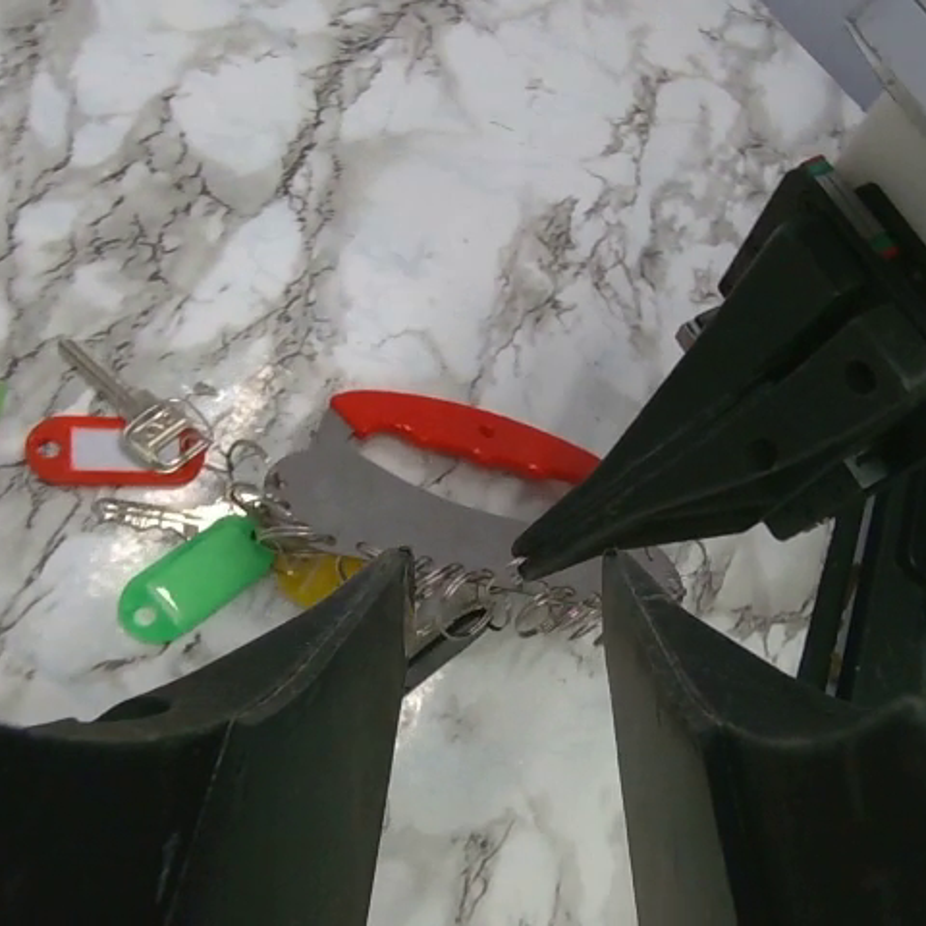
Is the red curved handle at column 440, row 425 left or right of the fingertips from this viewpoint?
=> left
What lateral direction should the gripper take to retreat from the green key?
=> right
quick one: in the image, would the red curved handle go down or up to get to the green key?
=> down
